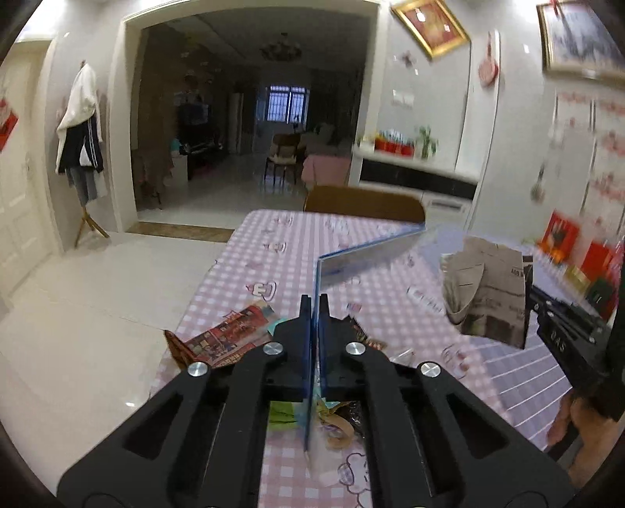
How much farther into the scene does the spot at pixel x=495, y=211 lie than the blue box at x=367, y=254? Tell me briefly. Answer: That's about 1.09 m.
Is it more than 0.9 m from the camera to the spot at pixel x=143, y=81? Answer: Yes.
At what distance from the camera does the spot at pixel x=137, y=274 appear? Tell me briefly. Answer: Around 1.36 m.
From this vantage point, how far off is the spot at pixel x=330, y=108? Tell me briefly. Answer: I'd estimate 4.86 m.
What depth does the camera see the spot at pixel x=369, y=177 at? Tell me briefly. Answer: It's about 1.39 m away.
